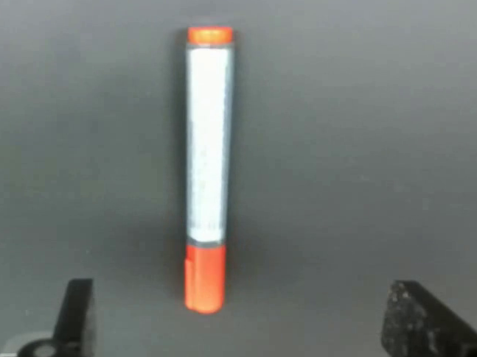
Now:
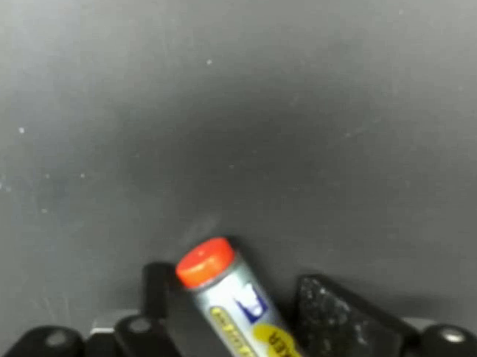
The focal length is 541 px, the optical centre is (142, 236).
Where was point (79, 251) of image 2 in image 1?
[31, 21]
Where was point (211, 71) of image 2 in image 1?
out of view
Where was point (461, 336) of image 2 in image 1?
on the gripper
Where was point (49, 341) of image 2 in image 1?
on the gripper
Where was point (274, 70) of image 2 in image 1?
out of view
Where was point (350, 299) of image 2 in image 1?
on the gripper
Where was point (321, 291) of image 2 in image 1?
on the gripper
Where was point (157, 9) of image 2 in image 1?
out of view
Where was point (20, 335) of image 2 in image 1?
out of view
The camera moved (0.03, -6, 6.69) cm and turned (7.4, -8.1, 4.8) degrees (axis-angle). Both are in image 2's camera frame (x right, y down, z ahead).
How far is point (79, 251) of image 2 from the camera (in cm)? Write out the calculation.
Same point in image 1: (31, 21)
Lens distortion: small
Corrected for the turn = (31, 21) rotated by (-7.4, 8.1, -4.8) degrees = (98, 108)
Parallax in y = 108 - 251 = -143 px
Pixels from centre = 108 - 236 = -128 px
Depth = (focal length * move down - pixels from centre * move ahead) / parallax = (541 * (-6) - (-128) * 6.69) / (-143) = (-3246 - (-856.32)) / (-143) = -2389.68 / (-143) = 16.7 cm
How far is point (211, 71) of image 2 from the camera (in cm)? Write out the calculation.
Same point in image 1: out of view, so can't triangulate
Depth by eye ≈ 14.3 cm
